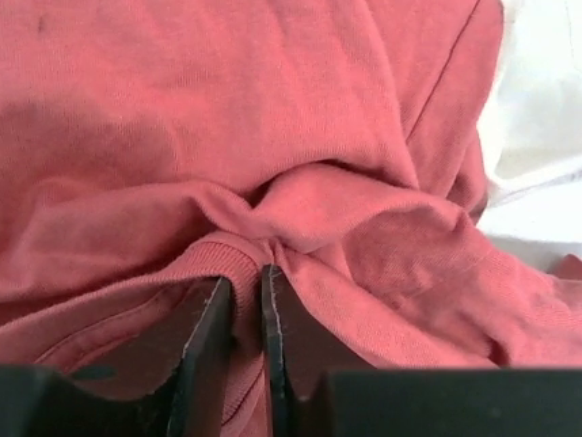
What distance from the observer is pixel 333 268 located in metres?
0.156

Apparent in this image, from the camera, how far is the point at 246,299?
0.448 ft

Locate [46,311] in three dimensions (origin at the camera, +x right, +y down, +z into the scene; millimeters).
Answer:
(-63, 24, 134)

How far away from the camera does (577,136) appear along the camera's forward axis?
0.720 ft

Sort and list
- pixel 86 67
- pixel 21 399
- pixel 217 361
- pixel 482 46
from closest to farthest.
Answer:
pixel 21 399
pixel 217 361
pixel 86 67
pixel 482 46

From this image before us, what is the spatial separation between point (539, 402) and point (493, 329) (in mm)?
140

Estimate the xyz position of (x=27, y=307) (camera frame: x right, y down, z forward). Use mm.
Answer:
(-72, 24, 141)

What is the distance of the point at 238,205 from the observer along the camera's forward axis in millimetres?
140

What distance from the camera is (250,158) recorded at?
0.141 metres

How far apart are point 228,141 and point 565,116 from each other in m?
0.157

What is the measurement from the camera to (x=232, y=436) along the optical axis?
144mm

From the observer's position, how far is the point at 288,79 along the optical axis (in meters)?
0.139

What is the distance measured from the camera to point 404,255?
0.518 ft

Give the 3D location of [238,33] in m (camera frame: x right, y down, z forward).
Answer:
(-0.014, -0.048, 0.138)

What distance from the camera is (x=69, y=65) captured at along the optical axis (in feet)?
0.430

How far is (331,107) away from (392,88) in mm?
18

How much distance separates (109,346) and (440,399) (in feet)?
0.396

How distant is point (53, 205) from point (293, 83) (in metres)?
0.071

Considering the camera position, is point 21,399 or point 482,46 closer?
point 21,399

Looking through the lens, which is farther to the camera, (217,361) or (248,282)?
(248,282)

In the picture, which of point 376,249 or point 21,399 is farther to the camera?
point 376,249

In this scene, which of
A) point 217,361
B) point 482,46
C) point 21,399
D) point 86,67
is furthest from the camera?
point 482,46

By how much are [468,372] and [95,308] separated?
0.388ft
